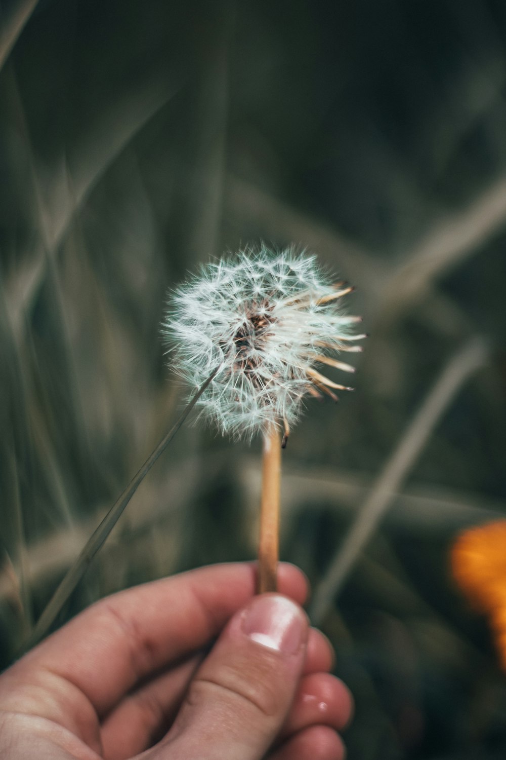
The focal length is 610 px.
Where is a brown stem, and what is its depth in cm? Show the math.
Position in the image: (270, 511)
Opposite edges: (264, 592), (273, 425)
Apparent span = sqrt((273 - 264)**2 + (592 - 425)**2) = 167 px
Physical span ~ 4.0 cm
Depth = focal length * physical span / apparent span = 610 * 4.0 / 167 = 14.6 cm
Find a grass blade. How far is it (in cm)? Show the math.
Position in the image: (104, 530)
Opposite edges: (25, 650), (216, 368)
Apparent span = sqrt((216 - 25)**2 + (650 - 368)**2) = 341 px
Physical span ~ 6.8 cm
Depth = focal length * physical span / apparent span = 610 * 6.8 / 341 = 12.2 cm
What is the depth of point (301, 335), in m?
0.158
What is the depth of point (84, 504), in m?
0.212
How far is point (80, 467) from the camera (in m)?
0.206
